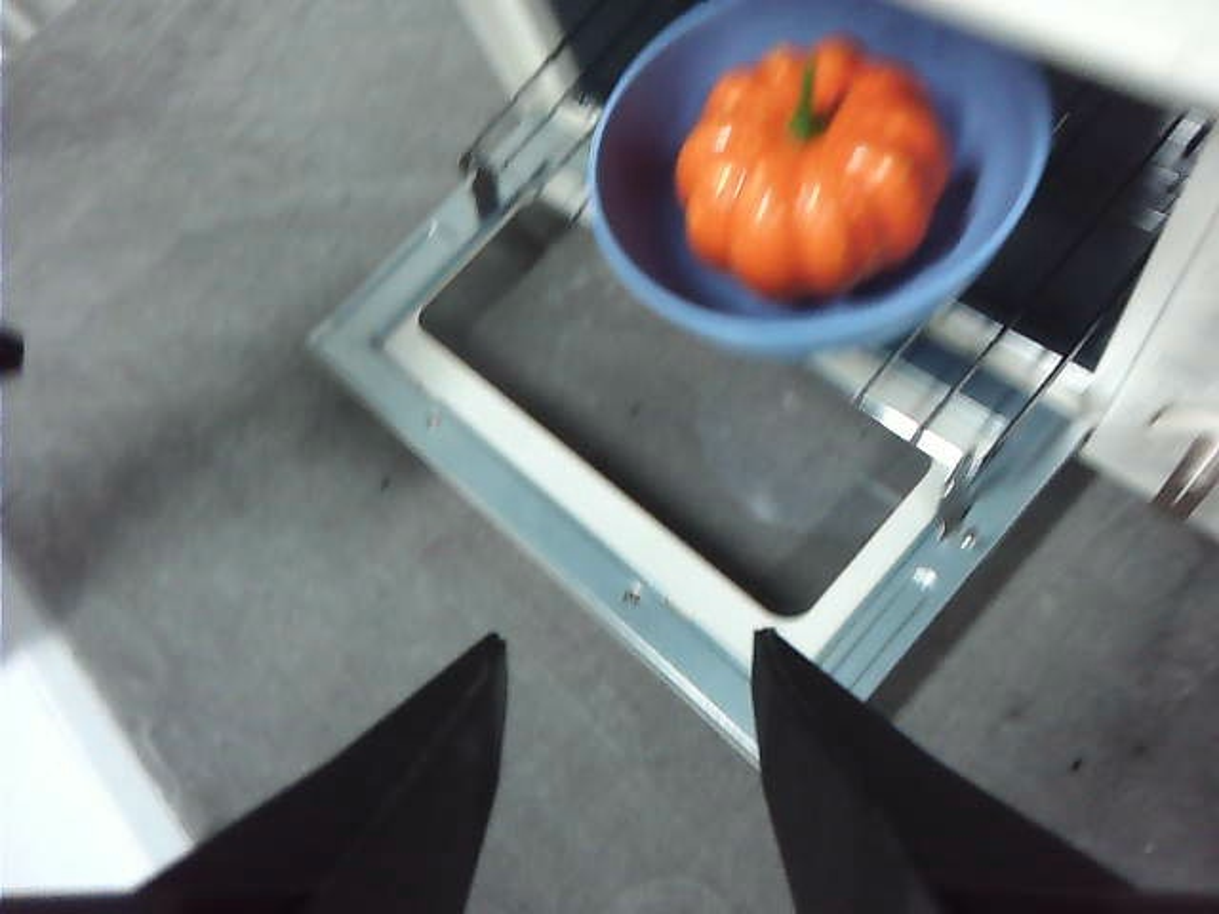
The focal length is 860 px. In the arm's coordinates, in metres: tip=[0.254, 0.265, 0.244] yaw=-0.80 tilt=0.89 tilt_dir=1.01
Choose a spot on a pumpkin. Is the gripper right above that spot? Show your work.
Pumpkin: pixel (812, 160)
Where the gripper would land: (789, 812)
Error right in the image ≈ 0.035 m
Error up in the image ≈ 0.162 m
Image right, in the arm's axes = (cos(yaw), sin(yaw)) = (cos(-0.80), sin(-0.80)) = (0.697, -0.717)
Image up, in the arm's axes = (-sin(yaw), cos(yaw)) = (0.717, 0.697)
Move = error right × image right + error up × image up = 0.035 × (0.697, -0.717) + 0.162 × (0.717, 0.697) = (0.141, 0.088) m
New position = tip + move = (0.254, 0.265) + (0.141, 0.088) = (0.395, 0.353) m
Distance to move = √(0.141² + 0.088²) = 0.166 m
Lined up (within 0.02 m)? 0.166 ≥ 0.02, so no
